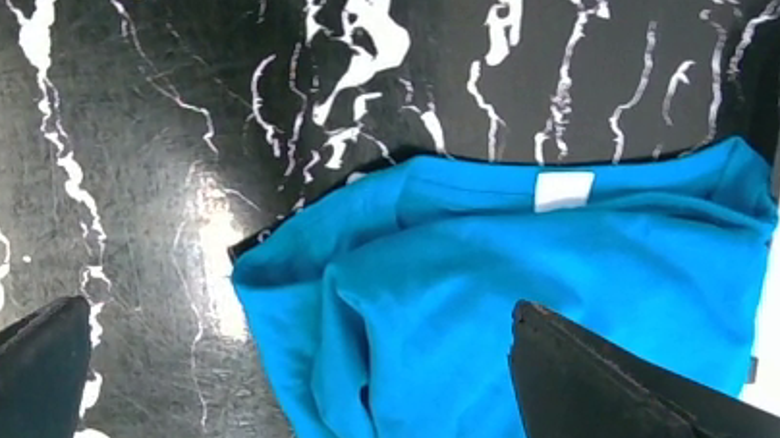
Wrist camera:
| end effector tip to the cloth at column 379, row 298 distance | 140 mm |
